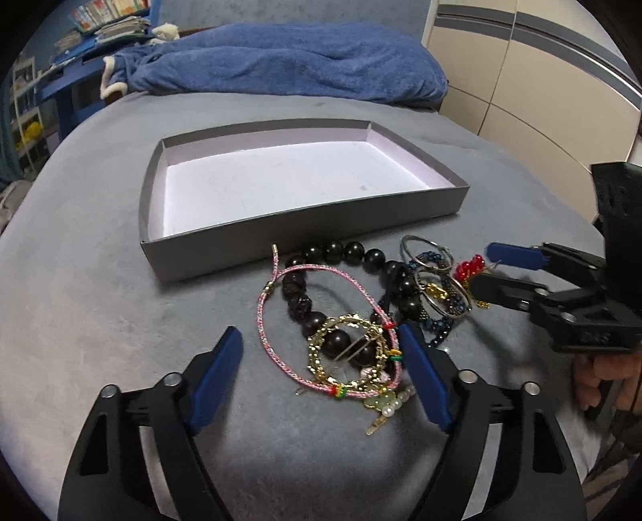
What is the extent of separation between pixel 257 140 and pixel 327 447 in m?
0.307

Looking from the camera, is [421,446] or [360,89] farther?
[360,89]

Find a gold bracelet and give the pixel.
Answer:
(345, 352)

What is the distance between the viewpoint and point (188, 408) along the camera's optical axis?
0.059 metres

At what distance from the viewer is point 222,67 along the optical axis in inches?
23.99

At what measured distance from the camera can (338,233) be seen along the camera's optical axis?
172 mm

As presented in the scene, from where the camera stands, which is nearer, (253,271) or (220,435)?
(220,435)

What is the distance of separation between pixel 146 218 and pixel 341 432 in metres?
0.166

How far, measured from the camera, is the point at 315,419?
0.098 m

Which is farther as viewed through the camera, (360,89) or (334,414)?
(360,89)

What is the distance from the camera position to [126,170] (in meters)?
0.222

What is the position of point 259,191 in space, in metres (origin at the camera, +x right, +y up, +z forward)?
(-0.056, 0.066, 0.212)

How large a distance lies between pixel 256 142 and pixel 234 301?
0.220 m

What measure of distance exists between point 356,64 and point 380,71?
98 mm

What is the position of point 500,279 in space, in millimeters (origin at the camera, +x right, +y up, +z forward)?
(107, -9, 119)

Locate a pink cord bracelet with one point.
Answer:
(262, 320)

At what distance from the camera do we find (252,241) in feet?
0.458

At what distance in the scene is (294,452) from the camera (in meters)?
0.085

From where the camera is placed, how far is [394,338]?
0.115 metres

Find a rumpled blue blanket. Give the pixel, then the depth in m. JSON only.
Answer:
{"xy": [280, 63], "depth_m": 0.652}

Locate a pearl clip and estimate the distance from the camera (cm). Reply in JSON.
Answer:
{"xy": [391, 404], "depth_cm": 10.3}

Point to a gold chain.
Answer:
(483, 305)

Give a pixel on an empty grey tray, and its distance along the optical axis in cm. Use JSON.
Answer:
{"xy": [240, 245], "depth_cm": 13.7}
